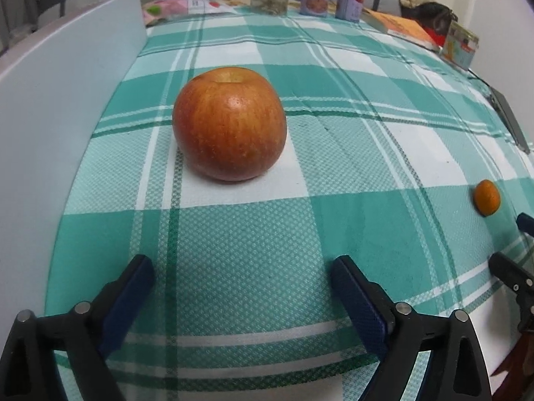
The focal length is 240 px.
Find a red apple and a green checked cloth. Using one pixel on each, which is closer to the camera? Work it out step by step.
Red apple: pixel (228, 116), depth ≈ 10.6 cm
Green checked cloth: pixel (391, 137), depth ≈ 16.8 cm
Depths: 10.6 < 16.8
Closer: red apple
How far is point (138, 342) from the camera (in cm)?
9.1
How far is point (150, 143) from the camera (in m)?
0.165
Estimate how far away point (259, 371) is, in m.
0.084
